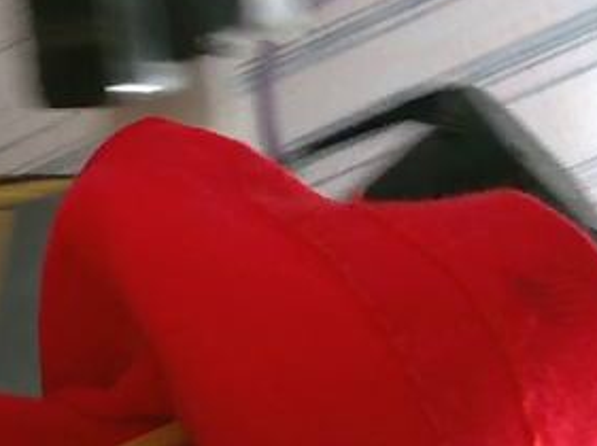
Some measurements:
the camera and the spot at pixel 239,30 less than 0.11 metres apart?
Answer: No
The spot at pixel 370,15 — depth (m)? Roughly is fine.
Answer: It's roughly 0.65 metres from the lens.
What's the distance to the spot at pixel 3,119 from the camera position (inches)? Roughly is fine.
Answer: Approximately 27 inches.
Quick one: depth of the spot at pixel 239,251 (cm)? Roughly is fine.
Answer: Close to 7 centimetres.
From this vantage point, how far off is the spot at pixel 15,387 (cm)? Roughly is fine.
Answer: Estimated at 15 centimetres.
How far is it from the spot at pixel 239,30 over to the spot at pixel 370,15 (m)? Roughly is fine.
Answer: Just about 0.45 metres.
